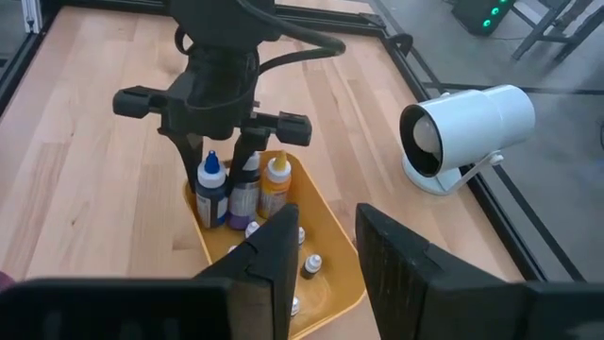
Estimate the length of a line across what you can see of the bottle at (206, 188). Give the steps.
True size ≈ 3.1 cm
Opposite edges: (195, 189), (225, 188)
Apparent size = √((225 − 195)² + (189 − 188)²) = 30 px
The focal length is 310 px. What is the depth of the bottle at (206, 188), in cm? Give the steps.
Depth = focal length × true size ÷ apparent size = 310 × 3.1 ÷ 30 = 32.0 cm
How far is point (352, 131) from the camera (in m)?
0.557
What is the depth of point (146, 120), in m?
0.479
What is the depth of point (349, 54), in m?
0.721
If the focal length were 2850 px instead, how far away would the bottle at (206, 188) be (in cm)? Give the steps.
Depth = focal length × true size ÷ apparent size = 2850 × 3.1 ÷ 30 = 294.5 cm
